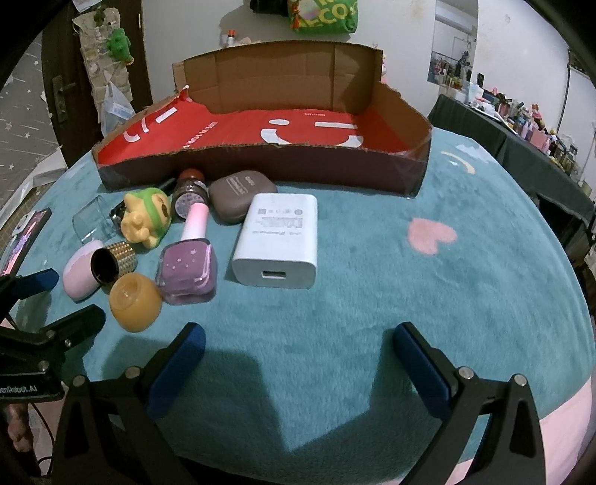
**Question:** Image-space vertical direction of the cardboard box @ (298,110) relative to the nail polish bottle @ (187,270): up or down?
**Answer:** up

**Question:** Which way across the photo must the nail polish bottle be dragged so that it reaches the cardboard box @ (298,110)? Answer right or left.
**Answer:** right

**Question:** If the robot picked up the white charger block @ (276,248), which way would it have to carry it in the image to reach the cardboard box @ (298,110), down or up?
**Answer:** up

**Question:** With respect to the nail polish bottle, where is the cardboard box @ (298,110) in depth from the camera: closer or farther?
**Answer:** farther

